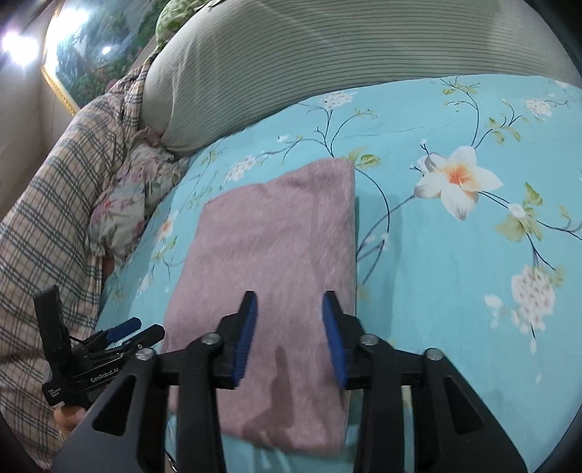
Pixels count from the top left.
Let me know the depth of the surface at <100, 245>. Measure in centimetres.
51.4
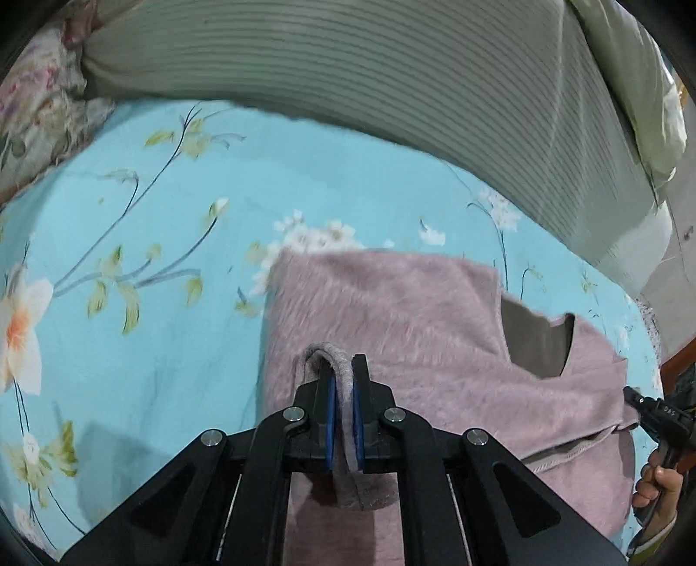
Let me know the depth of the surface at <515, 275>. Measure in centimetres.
24.1
